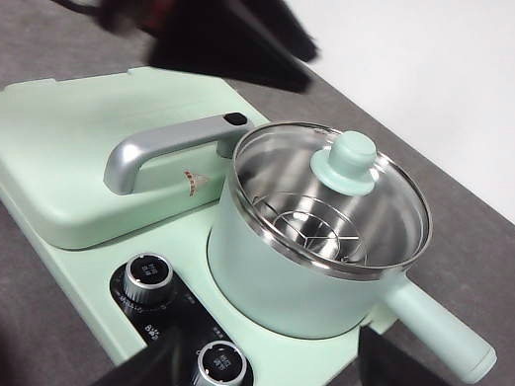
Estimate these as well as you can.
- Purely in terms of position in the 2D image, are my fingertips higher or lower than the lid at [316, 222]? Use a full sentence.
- In the 2D image, the fingertips appear lower than the lid at [316, 222].
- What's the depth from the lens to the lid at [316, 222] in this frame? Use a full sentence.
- The lid at [316, 222] lies at roughly 0.386 m from the camera.
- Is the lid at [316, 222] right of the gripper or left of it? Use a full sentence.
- To line up with the lid at [316, 222], the gripper must shift right.
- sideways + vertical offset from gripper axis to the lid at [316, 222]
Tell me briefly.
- You'd move 0.041 m to the right and 0.057 m down.
